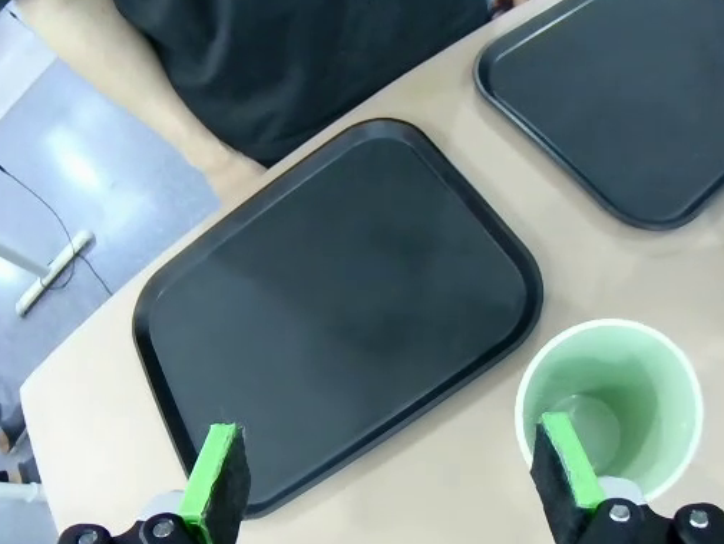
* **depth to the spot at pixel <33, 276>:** 1.97 m
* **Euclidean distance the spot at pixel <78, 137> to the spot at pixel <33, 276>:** 0.71 m
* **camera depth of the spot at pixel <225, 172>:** 0.58 m
